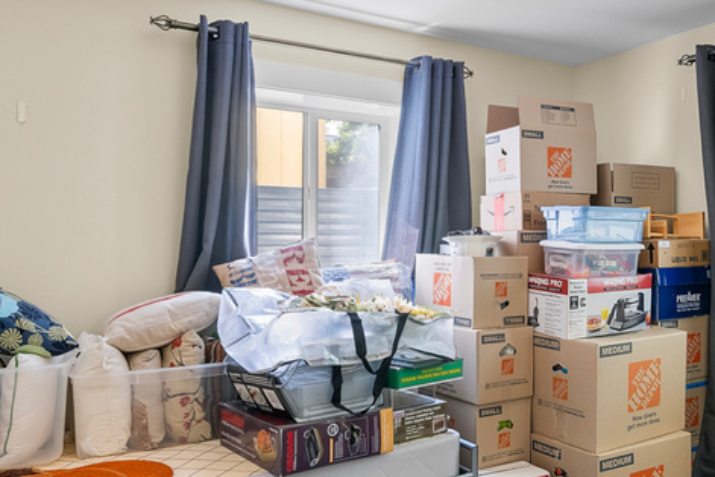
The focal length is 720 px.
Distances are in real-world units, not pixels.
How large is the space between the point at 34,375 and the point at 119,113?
1205 millimetres

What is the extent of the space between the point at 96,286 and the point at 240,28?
48.9 inches

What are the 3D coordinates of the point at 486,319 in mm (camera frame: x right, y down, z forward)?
(559, 346, 2982)

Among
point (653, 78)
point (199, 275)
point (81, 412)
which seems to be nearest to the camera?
point (81, 412)

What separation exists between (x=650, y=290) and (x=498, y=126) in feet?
3.78

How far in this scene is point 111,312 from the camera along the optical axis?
3143 millimetres

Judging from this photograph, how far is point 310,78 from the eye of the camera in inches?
140

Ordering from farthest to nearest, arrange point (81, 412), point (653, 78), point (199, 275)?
point (653, 78)
point (199, 275)
point (81, 412)

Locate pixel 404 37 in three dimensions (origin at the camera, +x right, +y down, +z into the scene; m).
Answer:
(0.27, -1.05, 3.80)

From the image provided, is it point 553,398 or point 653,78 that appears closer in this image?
point 553,398

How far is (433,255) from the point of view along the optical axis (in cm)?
330

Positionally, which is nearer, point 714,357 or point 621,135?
point 714,357

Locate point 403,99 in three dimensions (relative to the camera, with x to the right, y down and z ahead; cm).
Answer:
(26, -72, 377)

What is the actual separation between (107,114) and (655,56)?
8.97 feet

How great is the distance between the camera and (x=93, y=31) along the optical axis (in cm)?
315

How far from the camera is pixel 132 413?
2.61 meters

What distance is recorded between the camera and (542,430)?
9.68 feet

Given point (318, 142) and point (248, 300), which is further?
point (318, 142)

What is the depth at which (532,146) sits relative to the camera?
3342 mm

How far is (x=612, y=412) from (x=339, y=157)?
1.89 meters

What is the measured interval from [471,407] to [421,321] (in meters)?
0.55

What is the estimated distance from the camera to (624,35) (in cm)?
365

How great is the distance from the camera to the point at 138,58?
323 centimetres
